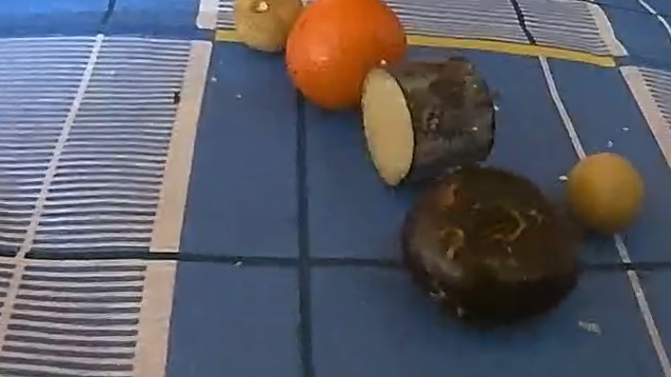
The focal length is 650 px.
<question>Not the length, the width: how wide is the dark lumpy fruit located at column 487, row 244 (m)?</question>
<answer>0.041 metres</answer>
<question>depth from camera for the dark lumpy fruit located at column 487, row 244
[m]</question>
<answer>0.152 metres</answer>
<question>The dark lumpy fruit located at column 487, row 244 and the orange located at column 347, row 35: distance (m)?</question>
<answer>0.083 metres</answer>
